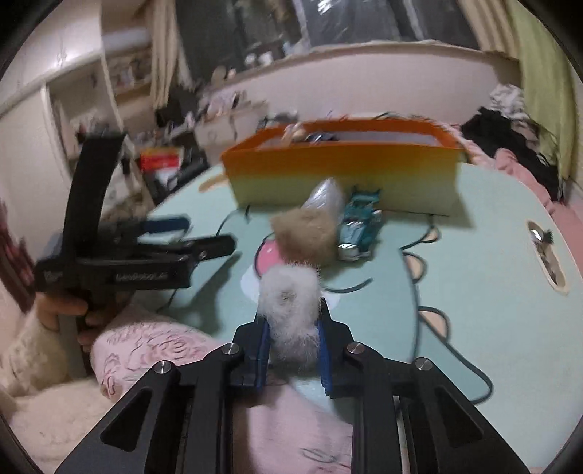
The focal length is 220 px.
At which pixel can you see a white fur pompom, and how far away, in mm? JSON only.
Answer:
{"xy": [290, 303], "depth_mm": 104}

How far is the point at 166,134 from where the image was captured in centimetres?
163.2

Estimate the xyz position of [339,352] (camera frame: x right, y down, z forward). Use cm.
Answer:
(1.9, 4.0, 7.9)

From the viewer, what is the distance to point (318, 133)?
268 mm

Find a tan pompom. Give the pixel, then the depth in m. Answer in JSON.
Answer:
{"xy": [304, 233], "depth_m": 0.153}

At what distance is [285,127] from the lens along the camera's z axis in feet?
0.962

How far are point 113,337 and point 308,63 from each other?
1.642 metres

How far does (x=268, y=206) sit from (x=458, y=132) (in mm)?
968

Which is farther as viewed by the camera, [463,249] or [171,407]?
[463,249]

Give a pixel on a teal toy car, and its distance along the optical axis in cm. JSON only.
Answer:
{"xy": [359, 226], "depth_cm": 16.0}

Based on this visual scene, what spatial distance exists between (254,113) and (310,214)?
154.0 centimetres

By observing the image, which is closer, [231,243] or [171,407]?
[171,407]

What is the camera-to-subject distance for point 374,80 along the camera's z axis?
1008mm

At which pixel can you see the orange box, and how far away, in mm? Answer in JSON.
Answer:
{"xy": [343, 171], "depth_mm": 180}

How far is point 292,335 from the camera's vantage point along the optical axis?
9.8cm

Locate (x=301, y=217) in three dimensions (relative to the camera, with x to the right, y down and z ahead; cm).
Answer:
(0.8, -2.3, 16.7)

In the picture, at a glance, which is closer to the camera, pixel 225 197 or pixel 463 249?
pixel 463 249

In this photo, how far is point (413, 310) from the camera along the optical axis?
12.3 centimetres

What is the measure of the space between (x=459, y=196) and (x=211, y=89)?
6.967ft

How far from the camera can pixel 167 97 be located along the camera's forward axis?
1508 millimetres

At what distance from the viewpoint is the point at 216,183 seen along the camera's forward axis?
375 millimetres
